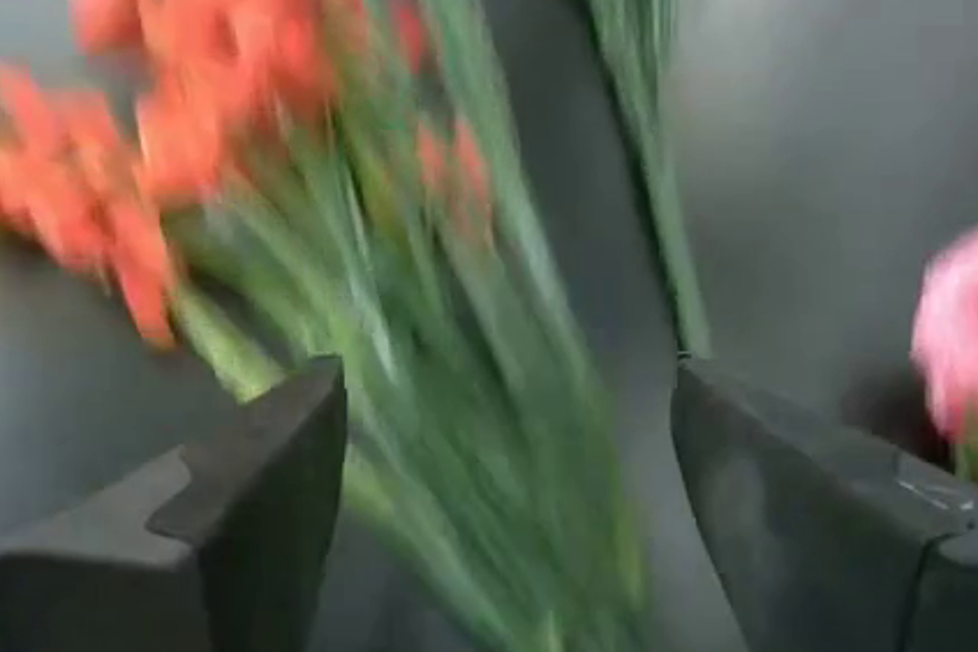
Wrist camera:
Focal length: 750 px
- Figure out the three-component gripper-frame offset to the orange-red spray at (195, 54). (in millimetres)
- The move is 69 millimetres left, 40 millimetres up and 87 millimetres forward.
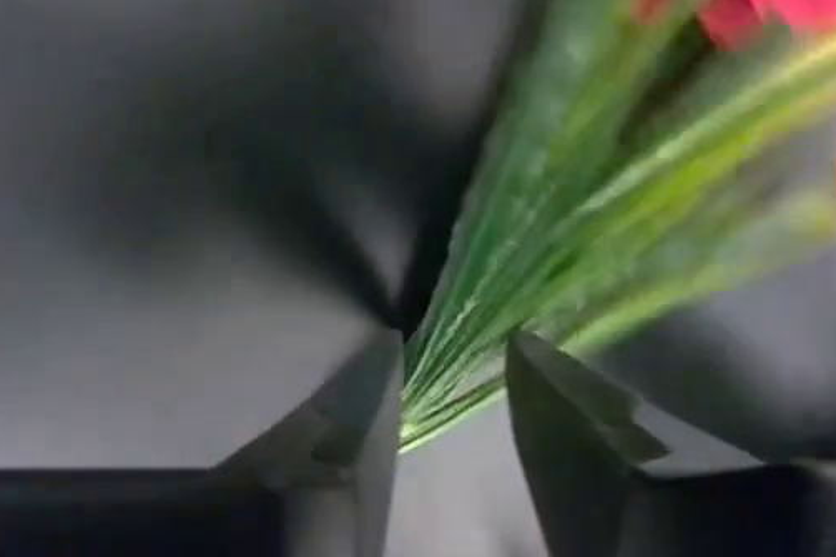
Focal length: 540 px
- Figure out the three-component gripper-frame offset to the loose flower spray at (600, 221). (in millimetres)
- The move is 28 millimetres right, 25 millimetres up and 13 millimetres forward.
